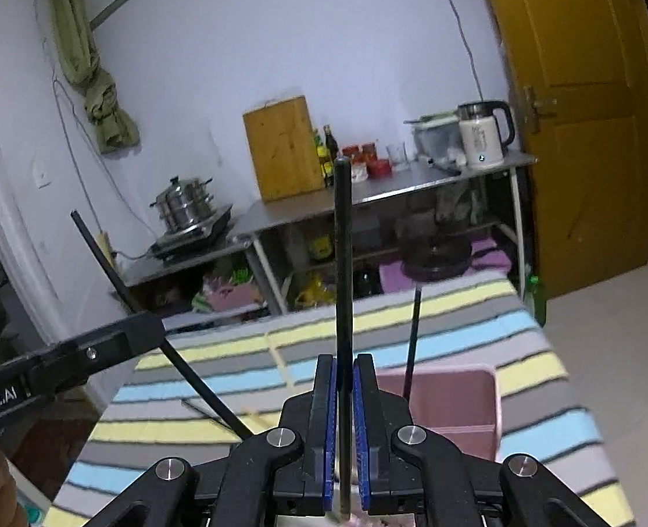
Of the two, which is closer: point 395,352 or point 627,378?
point 395,352

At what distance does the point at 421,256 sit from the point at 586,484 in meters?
1.234

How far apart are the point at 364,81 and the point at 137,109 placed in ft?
3.751

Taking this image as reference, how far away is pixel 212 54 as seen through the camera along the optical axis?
1.442 m

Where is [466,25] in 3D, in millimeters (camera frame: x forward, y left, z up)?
(1303, -646, 1120)

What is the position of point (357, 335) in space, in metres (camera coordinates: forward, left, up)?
(0.574, -0.054, -0.118)

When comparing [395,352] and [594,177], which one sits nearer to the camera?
[395,352]

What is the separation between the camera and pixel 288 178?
1603mm

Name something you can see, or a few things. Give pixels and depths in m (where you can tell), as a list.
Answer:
- pink utensil holder [459, 403]: 0.261 m
- black chopstick [219, 410]

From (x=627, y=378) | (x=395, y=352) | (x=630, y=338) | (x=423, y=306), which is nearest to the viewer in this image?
(x=395, y=352)

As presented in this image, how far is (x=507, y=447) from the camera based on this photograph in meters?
0.297

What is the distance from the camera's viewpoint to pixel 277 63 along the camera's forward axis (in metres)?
1.456

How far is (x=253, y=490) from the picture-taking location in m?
0.060

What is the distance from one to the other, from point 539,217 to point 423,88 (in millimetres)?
770

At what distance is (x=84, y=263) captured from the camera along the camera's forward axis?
1277 mm

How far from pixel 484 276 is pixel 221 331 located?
53.7 centimetres

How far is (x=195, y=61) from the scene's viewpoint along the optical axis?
145.4 cm

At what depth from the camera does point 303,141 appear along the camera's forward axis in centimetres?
153.2
